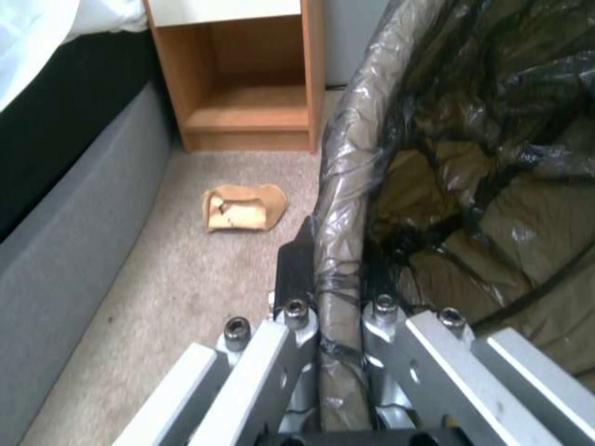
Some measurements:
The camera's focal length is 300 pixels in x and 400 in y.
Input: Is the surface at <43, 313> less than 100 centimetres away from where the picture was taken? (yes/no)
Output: yes
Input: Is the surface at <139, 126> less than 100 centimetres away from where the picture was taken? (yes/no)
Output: yes
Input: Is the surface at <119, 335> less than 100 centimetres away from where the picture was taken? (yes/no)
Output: yes
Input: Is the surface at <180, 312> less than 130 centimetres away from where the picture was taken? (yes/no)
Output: yes
